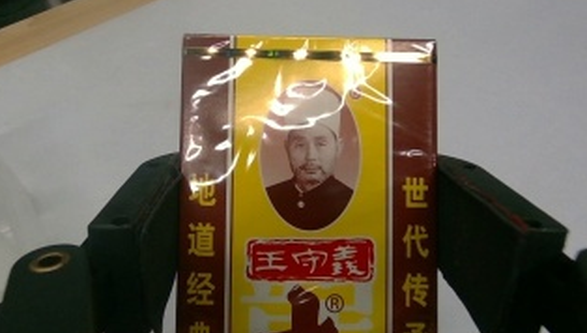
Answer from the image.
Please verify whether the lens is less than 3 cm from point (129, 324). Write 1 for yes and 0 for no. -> 0
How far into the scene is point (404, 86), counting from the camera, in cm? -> The depth is 8.7 cm.
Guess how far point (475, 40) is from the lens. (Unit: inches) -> About 12.1 in.
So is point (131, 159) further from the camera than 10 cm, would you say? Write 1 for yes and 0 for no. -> 1
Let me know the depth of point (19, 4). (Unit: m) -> I'd say 1.379 m.
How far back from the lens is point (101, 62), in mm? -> Point (101, 62) sits about 297 mm away.
